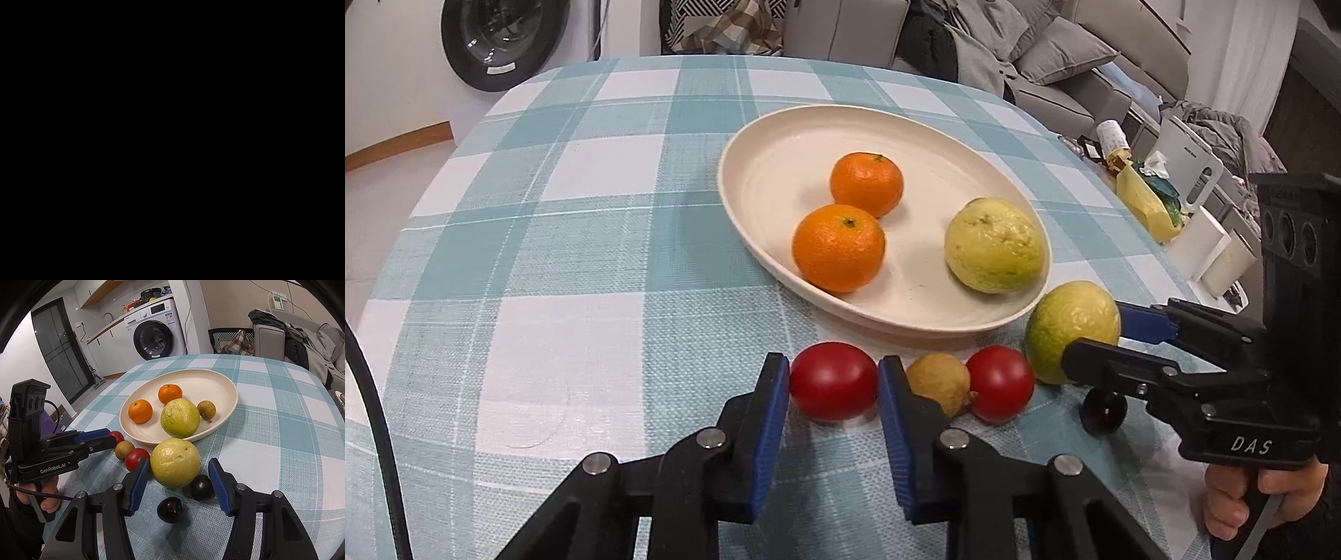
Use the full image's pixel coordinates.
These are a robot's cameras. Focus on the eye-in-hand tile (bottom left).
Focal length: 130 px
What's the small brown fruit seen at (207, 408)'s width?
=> About 29 mm.
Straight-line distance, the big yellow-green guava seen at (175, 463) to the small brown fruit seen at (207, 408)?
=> About 102 mm, straight-line.
